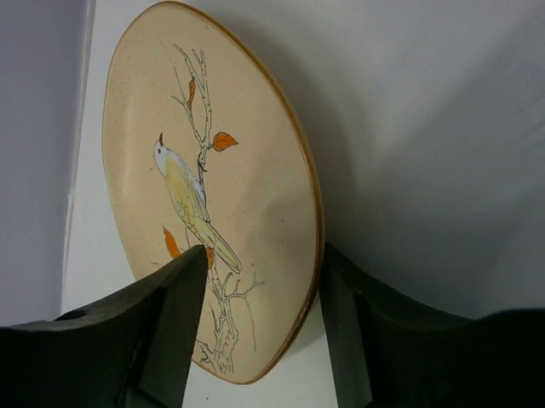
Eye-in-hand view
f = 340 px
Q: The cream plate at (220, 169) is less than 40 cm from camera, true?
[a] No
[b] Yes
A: [b]
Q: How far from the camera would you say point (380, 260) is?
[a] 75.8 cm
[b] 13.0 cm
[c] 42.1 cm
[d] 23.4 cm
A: [b]
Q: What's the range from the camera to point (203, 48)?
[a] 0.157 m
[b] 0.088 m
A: [a]
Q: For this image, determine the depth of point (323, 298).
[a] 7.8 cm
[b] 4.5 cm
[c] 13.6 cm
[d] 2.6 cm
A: [c]
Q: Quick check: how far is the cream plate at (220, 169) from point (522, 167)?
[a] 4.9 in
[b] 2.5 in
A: [a]
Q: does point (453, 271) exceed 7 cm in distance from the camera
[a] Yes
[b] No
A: [a]
